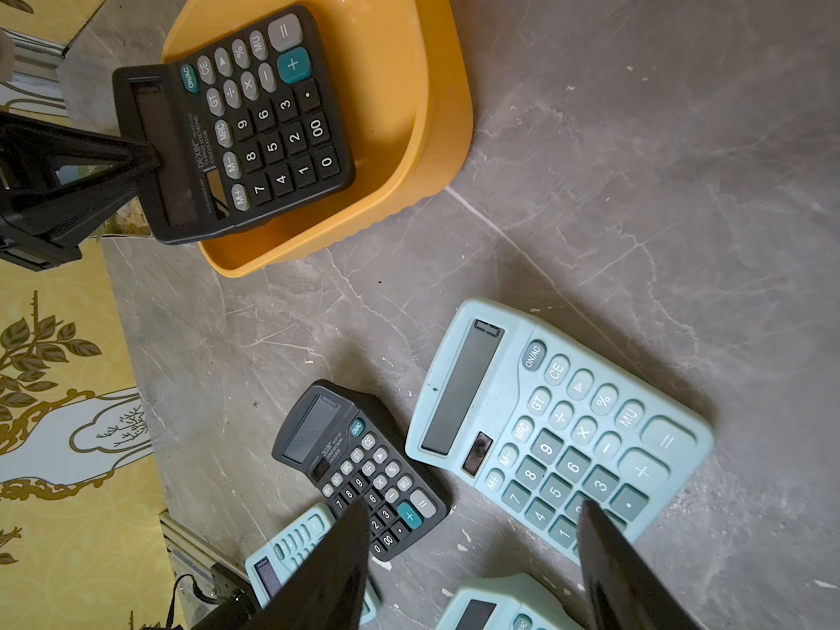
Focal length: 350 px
Depth estimate for the shallow orange-yellow plastic storage box, please. I need it in centimetres. 23.9 cm
Compared to 7 cm, is the pale blue calculator seen at (x=532, y=416) wider? yes
